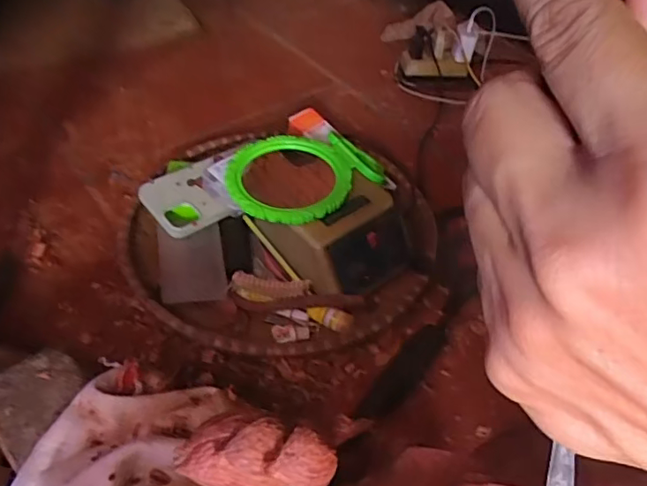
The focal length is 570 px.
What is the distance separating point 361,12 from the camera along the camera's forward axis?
3.366 ft

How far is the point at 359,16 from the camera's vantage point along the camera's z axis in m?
1.023

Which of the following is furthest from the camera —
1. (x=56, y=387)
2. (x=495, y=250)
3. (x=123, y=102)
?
(x=123, y=102)

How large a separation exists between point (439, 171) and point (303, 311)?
0.317m

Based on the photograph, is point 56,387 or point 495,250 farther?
point 56,387

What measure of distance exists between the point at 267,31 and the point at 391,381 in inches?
26.09

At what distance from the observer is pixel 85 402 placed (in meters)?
0.329

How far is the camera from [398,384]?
1.732 feet

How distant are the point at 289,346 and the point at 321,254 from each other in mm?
91

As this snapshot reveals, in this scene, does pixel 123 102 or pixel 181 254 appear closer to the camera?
pixel 181 254

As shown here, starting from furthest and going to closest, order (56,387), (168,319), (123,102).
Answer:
1. (123,102)
2. (168,319)
3. (56,387)

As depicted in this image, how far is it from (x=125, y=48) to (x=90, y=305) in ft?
1.525

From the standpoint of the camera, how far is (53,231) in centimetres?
62.6

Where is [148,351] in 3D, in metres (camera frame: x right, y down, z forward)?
(-0.159, 0.099, 0.523)

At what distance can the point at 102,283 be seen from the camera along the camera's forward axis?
0.582m

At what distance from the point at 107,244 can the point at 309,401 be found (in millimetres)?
285

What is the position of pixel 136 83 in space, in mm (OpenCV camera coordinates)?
(-264, -225, 810)

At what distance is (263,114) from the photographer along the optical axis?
0.778m

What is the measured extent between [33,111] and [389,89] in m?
0.484

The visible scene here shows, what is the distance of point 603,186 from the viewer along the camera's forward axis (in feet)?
0.340

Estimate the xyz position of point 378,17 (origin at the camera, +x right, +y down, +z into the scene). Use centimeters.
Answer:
(9.6, -39.4, 100.4)

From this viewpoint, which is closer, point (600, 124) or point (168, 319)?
point (600, 124)

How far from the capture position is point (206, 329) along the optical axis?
550 millimetres
